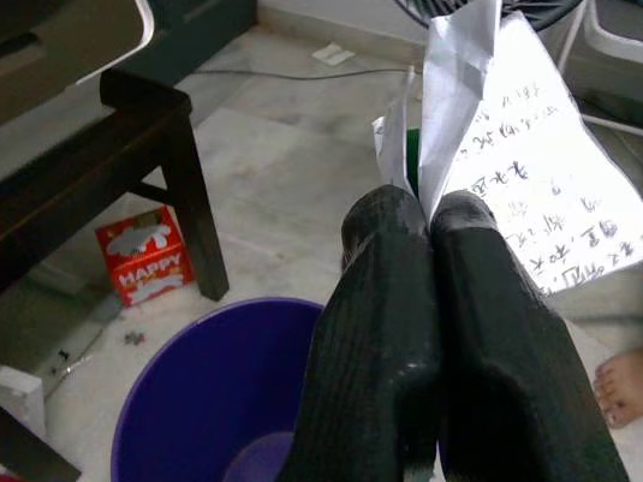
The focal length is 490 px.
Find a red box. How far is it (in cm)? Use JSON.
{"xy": [146, 254], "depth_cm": 82.4}
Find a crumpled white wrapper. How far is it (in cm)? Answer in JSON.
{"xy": [527, 158], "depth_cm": 12.0}
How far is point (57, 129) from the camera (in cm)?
52.1
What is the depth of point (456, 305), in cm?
6.4
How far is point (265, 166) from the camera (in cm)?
116.0
